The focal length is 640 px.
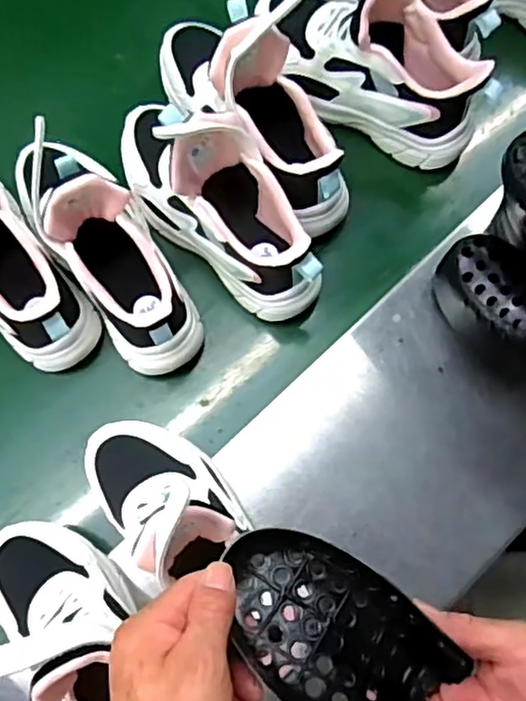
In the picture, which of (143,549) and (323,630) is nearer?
(323,630)

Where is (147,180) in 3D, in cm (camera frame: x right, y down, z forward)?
(-10.8, -15.8, 61.9)

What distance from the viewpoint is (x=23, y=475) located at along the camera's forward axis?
590 mm

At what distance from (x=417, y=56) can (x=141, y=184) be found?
28.9 cm

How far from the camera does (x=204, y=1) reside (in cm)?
70.4

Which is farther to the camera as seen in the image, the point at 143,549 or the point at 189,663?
the point at 143,549

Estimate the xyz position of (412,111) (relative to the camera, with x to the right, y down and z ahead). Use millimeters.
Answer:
(139, -219, 616)

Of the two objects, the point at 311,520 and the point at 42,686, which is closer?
the point at 42,686

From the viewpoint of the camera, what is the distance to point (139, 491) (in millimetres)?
494

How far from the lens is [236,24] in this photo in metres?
0.55

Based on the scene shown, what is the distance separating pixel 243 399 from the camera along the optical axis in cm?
60.3

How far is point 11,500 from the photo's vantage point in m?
0.58

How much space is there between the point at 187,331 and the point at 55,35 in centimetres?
37.3

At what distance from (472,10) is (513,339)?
0.31m

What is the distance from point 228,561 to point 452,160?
48.0cm

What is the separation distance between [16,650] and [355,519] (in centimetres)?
29.7

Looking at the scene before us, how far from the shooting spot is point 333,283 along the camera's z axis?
0.64 metres

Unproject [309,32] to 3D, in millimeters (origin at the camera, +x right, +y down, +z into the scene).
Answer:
(44, -298, 635)

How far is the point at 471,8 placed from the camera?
2.005 ft

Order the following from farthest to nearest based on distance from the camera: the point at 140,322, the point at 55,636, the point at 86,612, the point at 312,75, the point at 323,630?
1. the point at 312,75
2. the point at 140,322
3. the point at 86,612
4. the point at 55,636
5. the point at 323,630

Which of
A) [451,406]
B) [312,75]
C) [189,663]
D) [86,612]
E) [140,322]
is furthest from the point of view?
[312,75]

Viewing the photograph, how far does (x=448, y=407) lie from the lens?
0.58 metres

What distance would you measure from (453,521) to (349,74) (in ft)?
1.39
